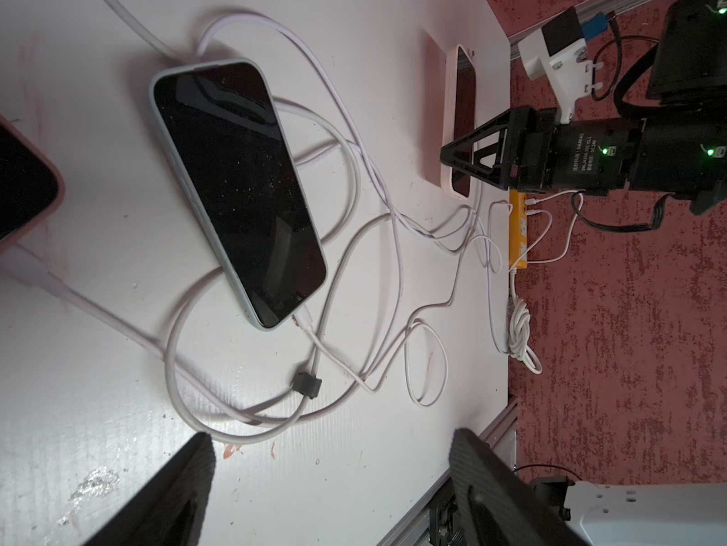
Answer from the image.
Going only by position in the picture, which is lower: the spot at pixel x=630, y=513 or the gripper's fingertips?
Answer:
The spot at pixel x=630, y=513 is lower in the picture.
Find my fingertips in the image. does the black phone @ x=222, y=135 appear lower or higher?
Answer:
The black phone @ x=222, y=135 is higher in the image.
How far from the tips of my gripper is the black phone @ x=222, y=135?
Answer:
Straight-line range from the fingertips to the black phone @ x=222, y=135: 16.3 centimeters.
